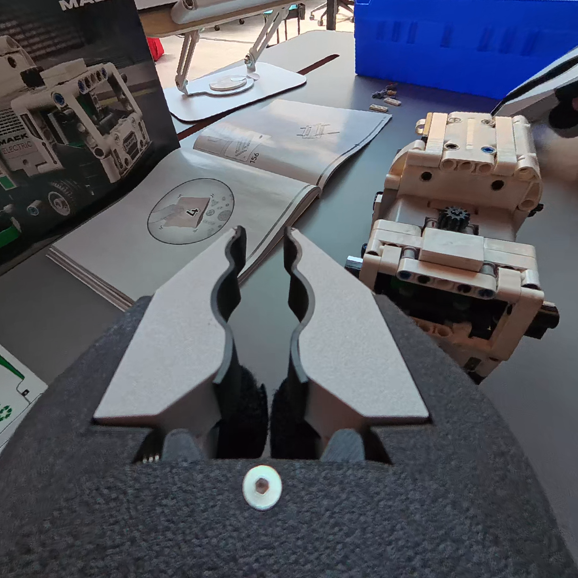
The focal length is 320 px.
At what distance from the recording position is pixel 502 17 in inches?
13.91

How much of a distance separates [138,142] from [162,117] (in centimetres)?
4.0

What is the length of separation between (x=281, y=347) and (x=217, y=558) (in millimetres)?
163

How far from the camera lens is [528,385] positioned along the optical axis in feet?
0.62

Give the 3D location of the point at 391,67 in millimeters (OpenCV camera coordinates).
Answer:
(151, -333, 463)

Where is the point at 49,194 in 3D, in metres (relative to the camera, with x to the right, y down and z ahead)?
(-0.214, -0.085, 0.264)

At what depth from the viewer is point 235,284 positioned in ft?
0.36

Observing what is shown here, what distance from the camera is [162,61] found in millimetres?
3210

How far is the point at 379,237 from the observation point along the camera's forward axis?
0.525 feet

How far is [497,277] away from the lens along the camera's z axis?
14.2cm

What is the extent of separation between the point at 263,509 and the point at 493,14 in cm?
51.8

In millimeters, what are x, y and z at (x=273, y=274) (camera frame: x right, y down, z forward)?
(-14, -13, 247)

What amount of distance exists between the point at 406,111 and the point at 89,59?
0.36 metres

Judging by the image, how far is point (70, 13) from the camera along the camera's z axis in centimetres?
22.1

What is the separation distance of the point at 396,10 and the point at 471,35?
0.342 ft

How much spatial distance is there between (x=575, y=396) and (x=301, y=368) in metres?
0.19

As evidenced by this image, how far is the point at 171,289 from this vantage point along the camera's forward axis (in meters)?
0.10

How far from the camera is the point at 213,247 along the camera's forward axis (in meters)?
0.12
